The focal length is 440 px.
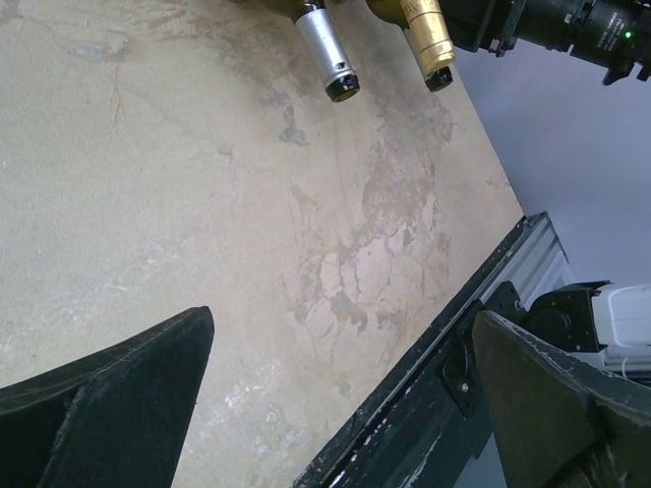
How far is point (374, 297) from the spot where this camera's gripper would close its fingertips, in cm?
30.0

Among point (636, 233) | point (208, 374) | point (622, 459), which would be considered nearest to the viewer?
point (622, 459)

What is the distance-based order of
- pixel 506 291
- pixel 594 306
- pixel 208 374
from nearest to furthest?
pixel 208 374, pixel 594 306, pixel 506 291

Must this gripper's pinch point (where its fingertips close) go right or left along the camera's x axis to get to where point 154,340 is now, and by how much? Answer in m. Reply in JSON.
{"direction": "left", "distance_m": 0.048}

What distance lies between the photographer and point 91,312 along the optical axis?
29.5cm

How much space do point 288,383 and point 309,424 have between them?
0.04m

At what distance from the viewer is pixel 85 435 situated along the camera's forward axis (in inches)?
3.31

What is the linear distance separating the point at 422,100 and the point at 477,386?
0.37m

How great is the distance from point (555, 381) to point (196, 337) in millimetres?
101

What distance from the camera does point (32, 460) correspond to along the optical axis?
0.233 ft

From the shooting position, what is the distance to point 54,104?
31.0 cm

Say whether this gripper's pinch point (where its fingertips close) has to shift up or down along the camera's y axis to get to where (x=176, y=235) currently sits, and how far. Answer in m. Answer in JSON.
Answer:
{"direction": "up", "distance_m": 0.032}

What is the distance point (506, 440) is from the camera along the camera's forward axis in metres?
0.11

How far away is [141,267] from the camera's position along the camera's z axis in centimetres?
31.9

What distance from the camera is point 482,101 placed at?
2.287 ft

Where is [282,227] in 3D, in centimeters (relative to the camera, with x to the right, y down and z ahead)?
(-3.8, -1.5, 39.7)

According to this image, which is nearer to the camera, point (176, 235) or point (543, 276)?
point (176, 235)

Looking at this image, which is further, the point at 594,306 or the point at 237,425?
the point at 594,306

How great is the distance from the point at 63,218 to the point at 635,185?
694mm

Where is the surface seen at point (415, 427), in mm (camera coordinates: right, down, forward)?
(90, 183, 430)

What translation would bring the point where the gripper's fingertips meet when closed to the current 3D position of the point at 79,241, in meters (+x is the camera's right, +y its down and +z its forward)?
(-0.165, -0.027, 0.151)

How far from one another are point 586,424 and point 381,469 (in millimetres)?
368

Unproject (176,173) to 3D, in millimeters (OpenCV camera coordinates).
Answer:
(-114, -55, 350)

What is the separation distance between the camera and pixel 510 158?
709 mm

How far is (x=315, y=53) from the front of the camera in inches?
14.07

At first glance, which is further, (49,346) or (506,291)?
(506,291)

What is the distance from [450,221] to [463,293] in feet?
0.30
